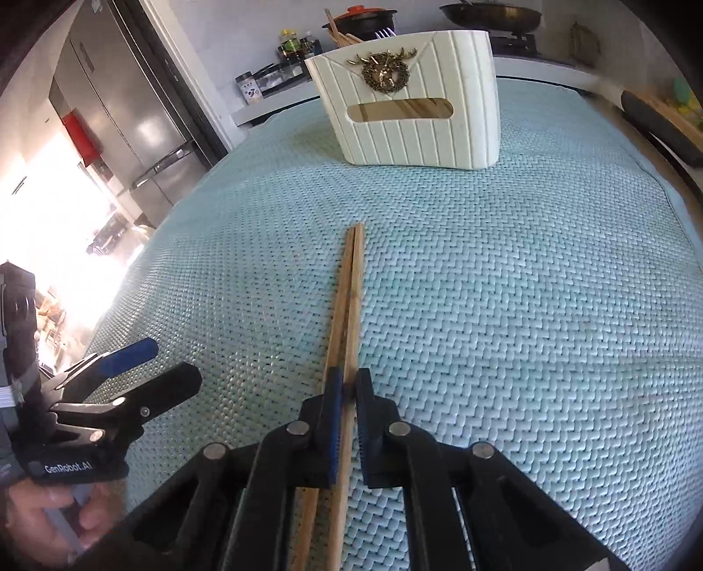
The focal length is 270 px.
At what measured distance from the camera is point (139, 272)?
0.309 meters

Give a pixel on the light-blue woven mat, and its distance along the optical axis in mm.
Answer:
(504,286), 128 mm

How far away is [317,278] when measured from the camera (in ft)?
0.571

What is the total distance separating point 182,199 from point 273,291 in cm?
40.3

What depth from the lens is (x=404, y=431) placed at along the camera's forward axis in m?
0.074

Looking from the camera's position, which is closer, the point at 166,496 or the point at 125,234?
the point at 166,496

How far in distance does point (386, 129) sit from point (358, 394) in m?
0.211

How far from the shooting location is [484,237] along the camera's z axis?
0.150 meters

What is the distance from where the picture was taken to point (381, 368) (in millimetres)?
127

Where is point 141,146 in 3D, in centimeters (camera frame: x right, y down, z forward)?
(-86.0, -66.2, 73.3)

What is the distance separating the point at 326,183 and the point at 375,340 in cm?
18.2

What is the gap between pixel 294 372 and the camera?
139 millimetres

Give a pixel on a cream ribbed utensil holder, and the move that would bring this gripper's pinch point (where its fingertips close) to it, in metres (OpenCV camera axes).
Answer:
(412,132), offset (0.053, -0.179, 0.058)

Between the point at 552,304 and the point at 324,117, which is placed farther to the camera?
the point at 324,117

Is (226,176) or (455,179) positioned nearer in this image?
(455,179)

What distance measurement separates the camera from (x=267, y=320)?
168 mm

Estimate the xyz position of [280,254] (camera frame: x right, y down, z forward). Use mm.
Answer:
(-52, -39, 205)

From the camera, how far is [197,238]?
28.5 centimetres

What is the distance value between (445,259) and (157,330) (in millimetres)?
253
